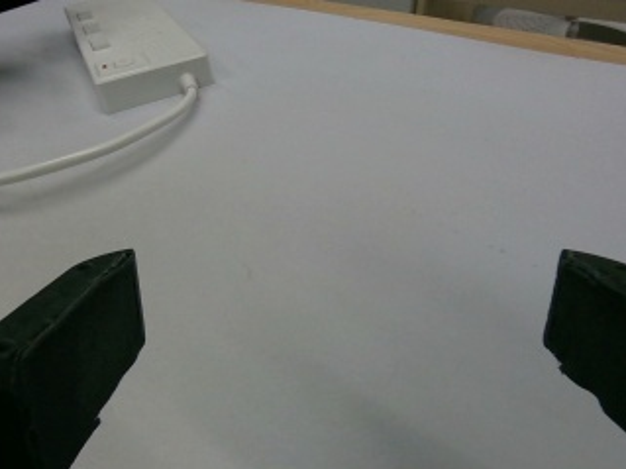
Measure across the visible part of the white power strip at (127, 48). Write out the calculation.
Real span ~ 8.2 cm
Edges: (85, 61), (183, 31)
Span in pixels = sqrt((183 - 85)**2 + (61 - 31)**2) = 102 px
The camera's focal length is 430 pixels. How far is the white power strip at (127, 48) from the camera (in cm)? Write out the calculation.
Distance = focal length * real span / span in pixels = 430 * 8.2 / 102 = 34.6 cm
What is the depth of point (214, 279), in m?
0.20
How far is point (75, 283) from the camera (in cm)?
7.5
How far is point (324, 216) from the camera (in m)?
0.22
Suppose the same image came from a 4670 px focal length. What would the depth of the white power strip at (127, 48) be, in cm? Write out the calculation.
Distance = focal length * real span / span in pixels = 4670 * 8.2 / 102 = 375.4 cm
